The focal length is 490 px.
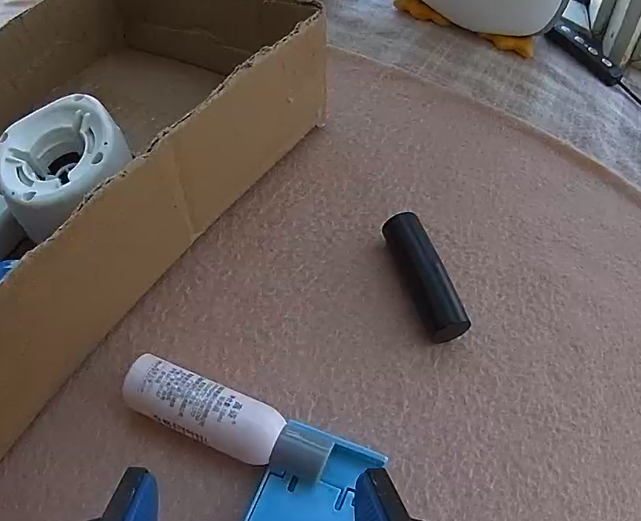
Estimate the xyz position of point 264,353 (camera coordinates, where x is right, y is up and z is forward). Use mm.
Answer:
(-20, -34, 174)

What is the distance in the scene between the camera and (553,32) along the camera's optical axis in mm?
327

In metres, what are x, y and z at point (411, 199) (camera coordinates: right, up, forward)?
(0.041, 0.028, 0.218)

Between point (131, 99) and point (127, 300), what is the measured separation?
134 millimetres

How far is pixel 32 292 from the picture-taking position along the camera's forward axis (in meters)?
0.12

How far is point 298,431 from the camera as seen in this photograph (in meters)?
0.14

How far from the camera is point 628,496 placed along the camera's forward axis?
0.15 metres

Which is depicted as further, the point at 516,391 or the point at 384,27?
the point at 384,27

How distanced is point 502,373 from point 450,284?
3.9 cm

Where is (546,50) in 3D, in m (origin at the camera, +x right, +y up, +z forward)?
(0.175, 0.167, 0.321)

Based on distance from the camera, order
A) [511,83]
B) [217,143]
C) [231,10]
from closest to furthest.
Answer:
[217,143]
[231,10]
[511,83]

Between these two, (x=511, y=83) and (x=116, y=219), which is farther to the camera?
(x=511, y=83)

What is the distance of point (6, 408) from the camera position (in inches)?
5.20

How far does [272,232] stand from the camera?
204 mm

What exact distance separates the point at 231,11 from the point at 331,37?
0.09 meters

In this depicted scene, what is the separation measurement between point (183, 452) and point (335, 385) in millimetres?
58

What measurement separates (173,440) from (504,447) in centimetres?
11.9

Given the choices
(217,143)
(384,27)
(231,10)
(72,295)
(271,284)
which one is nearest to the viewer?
(72,295)

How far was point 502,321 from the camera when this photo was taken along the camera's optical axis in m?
0.19

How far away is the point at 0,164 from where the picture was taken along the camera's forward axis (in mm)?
155

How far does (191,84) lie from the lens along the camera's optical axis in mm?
255

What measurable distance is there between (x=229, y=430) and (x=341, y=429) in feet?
0.14

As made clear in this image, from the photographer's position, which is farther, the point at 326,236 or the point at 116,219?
the point at 326,236
